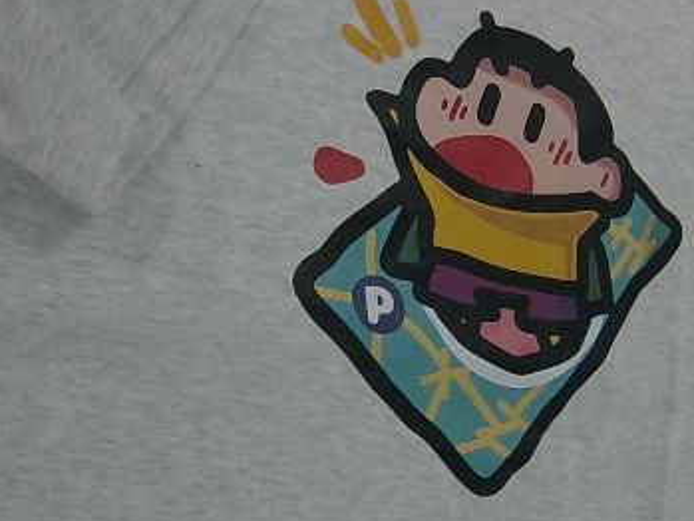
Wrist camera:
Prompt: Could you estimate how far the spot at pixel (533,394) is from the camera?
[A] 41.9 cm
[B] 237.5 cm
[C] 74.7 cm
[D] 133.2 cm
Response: A

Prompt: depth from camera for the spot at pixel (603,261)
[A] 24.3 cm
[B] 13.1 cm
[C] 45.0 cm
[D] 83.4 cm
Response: C

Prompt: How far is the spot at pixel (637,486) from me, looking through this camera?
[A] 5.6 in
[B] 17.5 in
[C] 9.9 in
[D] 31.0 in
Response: B

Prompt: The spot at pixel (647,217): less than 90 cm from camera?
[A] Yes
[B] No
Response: A

